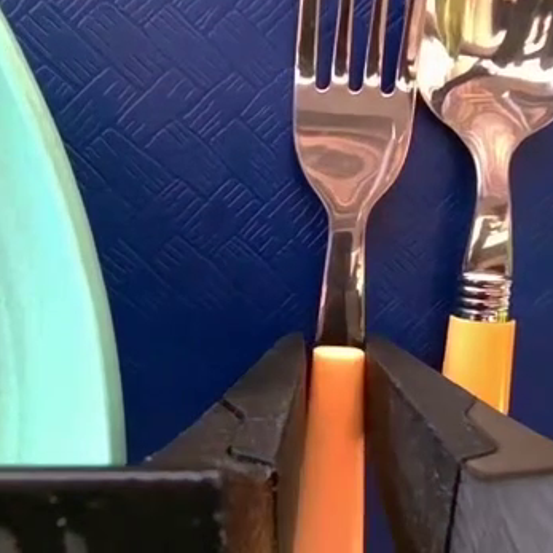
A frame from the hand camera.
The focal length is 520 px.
**Suppose the lens faces north horizontally: is the spoon near (520,34) more to the east or west of the image centre?**
East

**Which way should the camera turn, right or left, for the spoon near (520,34) to leave the frame before whatever is at the centre of the current view does?**
Left

